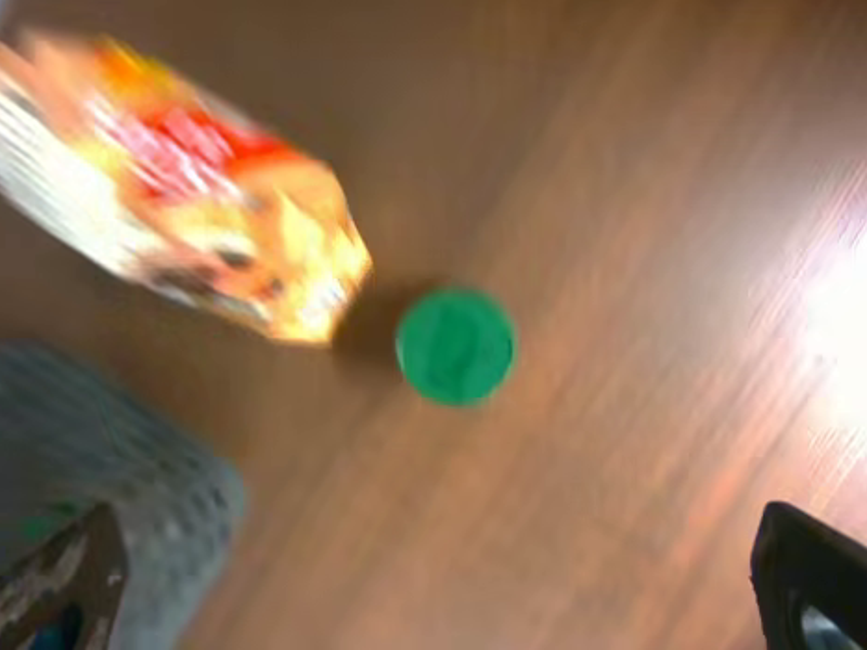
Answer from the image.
Next, the distance between the orange snack bag at (162,186) and the green lid at (455,344).
17.2 centimetres
So how far away from us is the green lid at (455,344) in this picture?
33.5 centimetres
Jaw opening for the green lid at (455,344)?
6.7 centimetres
